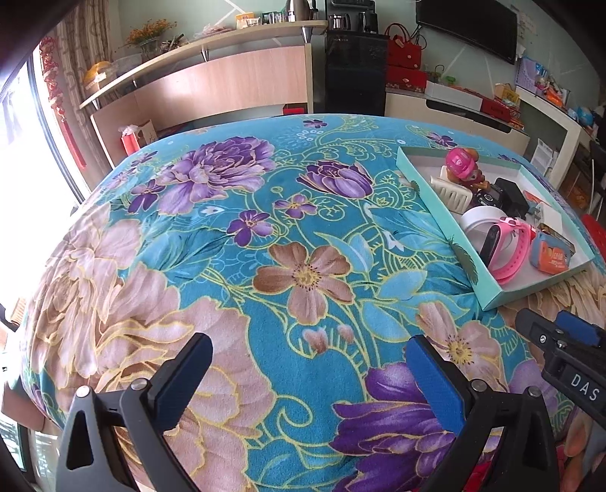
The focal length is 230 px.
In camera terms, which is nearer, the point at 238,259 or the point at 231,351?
the point at 231,351

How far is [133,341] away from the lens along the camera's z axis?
0.15 metres

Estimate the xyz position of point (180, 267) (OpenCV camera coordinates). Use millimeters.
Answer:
(-116, 0, 189)

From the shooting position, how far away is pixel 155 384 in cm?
6.4

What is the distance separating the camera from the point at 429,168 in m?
0.28

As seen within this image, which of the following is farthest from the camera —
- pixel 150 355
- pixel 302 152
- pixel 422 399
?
pixel 302 152

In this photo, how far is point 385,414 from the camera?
0.377ft

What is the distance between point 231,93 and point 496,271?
1.57 meters

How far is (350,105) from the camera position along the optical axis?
1056 millimetres

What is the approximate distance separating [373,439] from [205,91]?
1.68 m

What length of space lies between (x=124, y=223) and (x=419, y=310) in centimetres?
35.5

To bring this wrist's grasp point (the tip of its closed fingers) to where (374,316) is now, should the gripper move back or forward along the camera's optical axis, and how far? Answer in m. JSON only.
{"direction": "forward", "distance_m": 0.026}

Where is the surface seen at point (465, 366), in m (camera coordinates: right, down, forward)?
(0.112, 0.071, 0.126)

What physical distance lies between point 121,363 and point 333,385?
0.17 meters

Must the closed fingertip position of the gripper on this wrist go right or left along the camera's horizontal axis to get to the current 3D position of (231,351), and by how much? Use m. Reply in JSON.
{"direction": "left", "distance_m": 0.051}

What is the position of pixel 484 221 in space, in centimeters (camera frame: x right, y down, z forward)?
(15.6, -4.0, 15.8)

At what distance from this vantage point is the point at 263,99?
1157 mm

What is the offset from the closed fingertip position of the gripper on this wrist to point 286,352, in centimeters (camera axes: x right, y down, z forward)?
(-1.3, 2.1, 1.4)

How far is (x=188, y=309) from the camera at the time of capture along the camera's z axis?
164mm

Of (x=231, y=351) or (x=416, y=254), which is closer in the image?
(x=231, y=351)

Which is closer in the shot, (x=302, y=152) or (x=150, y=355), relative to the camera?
(x=150, y=355)

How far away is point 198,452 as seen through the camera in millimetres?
101

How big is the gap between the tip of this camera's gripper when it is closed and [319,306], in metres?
0.04

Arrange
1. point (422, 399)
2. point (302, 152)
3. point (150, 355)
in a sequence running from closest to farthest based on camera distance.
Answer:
point (422, 399)
point (150, 355)
point (302, 152)

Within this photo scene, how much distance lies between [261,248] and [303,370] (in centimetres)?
10.9

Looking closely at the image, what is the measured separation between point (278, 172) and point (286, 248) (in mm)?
133

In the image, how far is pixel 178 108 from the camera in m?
1.11
